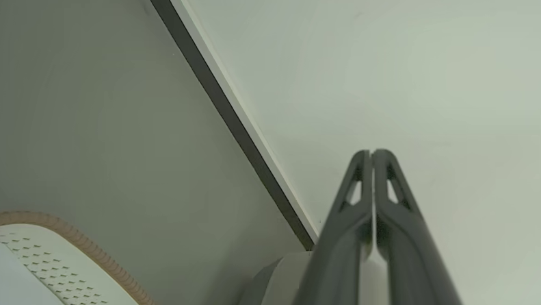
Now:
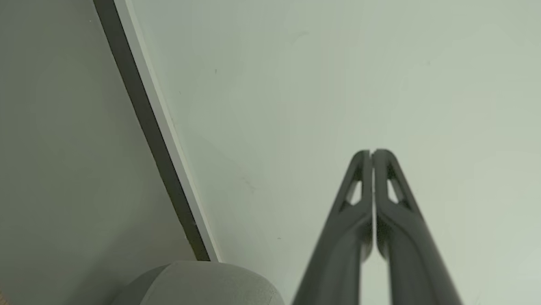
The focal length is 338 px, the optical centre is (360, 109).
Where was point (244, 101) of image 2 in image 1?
[316, 94]
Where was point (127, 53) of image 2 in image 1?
[208, 73]
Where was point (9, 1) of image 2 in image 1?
[104, 47]
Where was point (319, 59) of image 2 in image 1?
[377, 37]
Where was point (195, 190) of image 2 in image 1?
[291, 187]
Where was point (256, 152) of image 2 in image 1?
[337, 141]
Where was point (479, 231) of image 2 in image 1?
out of view
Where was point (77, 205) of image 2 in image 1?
[196, 213]
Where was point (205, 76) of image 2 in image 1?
[277, 79]
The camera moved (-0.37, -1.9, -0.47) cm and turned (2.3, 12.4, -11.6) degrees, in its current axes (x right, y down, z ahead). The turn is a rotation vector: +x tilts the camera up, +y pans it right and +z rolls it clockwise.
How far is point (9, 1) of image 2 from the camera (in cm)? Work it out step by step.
Match in image 1: (104, 47)
Lens distortion: too large to triangulate
Depth by eye: about 42.6 cm
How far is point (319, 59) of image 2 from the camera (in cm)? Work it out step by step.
Match in image 1: (377, 37)
Lens distortion: small
Without the rotation = (377, 37) rotated by (-2.3, -12.4, 11.6) degrees = (317, 48)
Shift in y = 48 - 59 = -11 px
Pixels from centre = 48 - 109 = -61 px
Depth = (focal length * move down - pixels from centre * move ahead) / shift = (338 * (-1.9) - (-61) * (-0.47)) / (-11) = (-642.2 - 28.67) / (-11) = -670.87 / (-11) = 61.0 cm
